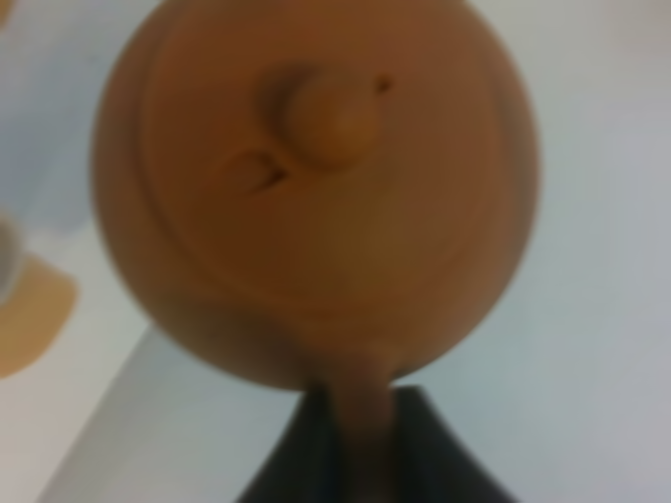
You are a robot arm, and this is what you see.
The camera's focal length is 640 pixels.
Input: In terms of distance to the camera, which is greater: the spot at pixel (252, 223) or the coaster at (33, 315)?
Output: coaster at (33, 315)
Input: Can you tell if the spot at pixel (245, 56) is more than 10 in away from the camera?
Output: no
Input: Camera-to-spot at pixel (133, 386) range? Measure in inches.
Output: 16.0
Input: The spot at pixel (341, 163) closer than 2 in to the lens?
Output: no
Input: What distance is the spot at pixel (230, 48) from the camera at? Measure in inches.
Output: 4.8
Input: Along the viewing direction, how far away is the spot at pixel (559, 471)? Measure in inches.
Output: 18.1
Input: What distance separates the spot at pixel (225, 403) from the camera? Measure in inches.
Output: 17.1
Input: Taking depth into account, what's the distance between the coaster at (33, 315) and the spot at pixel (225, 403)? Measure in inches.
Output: 7.0
